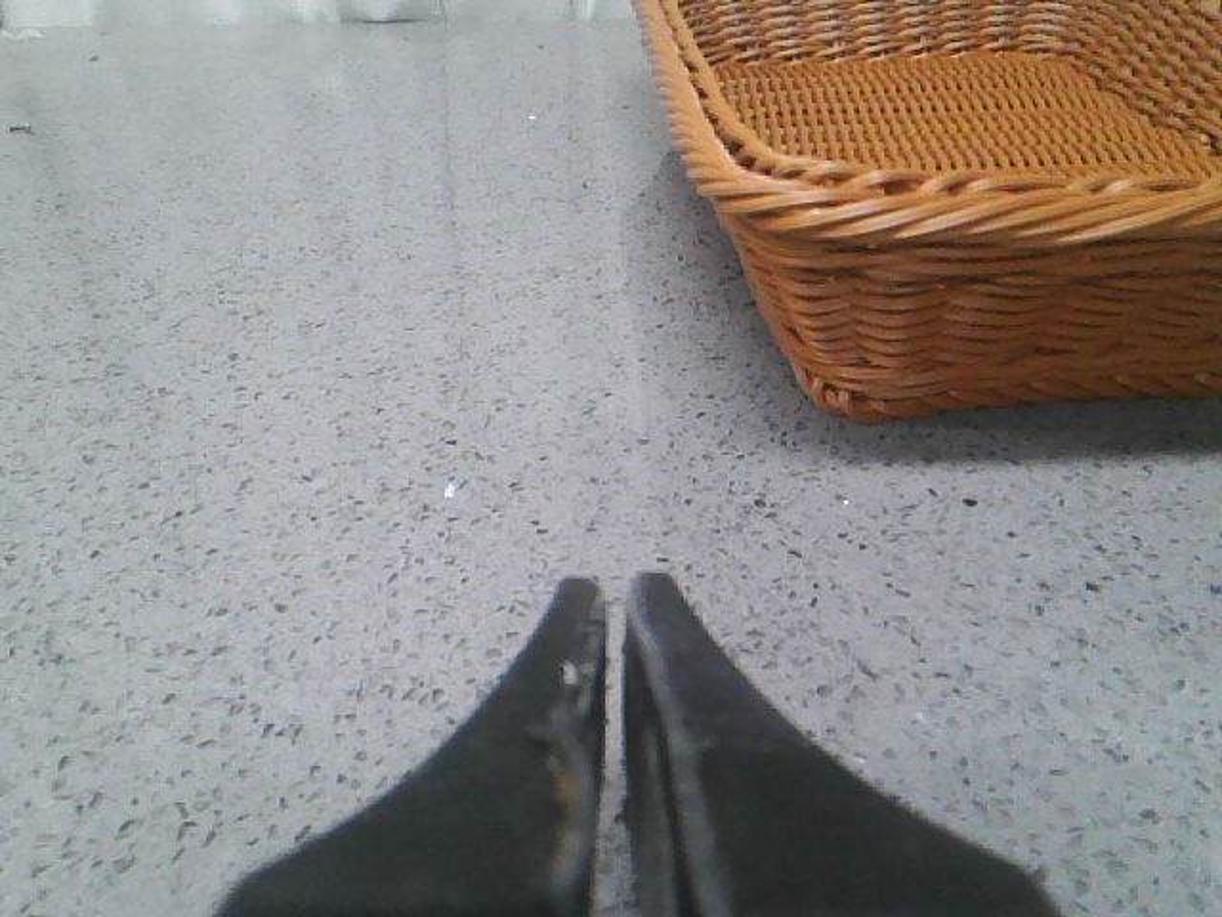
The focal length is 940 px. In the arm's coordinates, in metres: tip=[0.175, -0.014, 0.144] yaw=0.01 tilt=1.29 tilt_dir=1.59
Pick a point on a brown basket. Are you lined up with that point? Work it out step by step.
Brown basket: at (965, 191)
Where the gripper would land if lowered straight down: (603, 858)
Offset right in the image ≈ 0.064 m
Offset up in the image ≈ 0.088 m
Image right, in the arm's axes = (cos(yaw), sin(yaw)) = (cos(0.01), sin(0.01)) = (1.000, 0.010)
Image up, in the arm's axes = (-sin(yaw), cos(yaw)) = (-0.010, 1.000)
Move = offset right * image right + offset up * image up = 0.064 * (1.000, 0.010) + 0.088 * (-0.010, 1.000) = (0.063, 0.089) m
New position = tip + move = (0.175, -0.014) + (0.063, 0.089) = (0.238, 0.075) m
Length of the move = sqrt(0.063^2 + 0.089^2) = 0.109 m
Lined up (within 0.02 m)? 0.109 >= 0.02, so no
